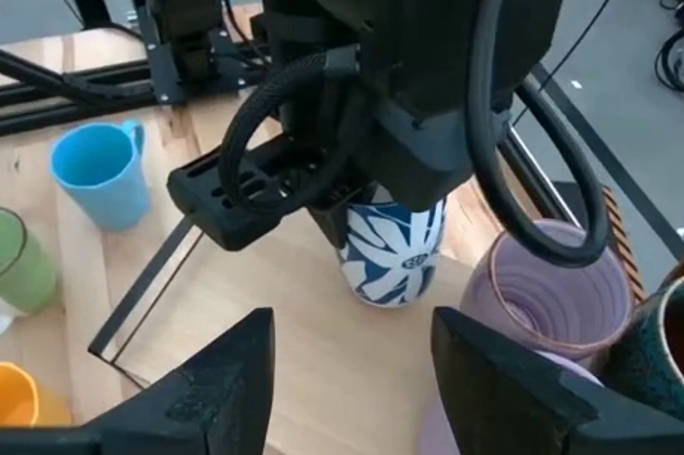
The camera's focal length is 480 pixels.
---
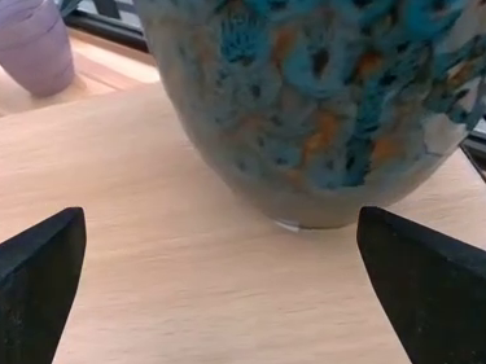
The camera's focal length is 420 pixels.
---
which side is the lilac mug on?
left
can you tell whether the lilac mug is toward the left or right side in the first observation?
right
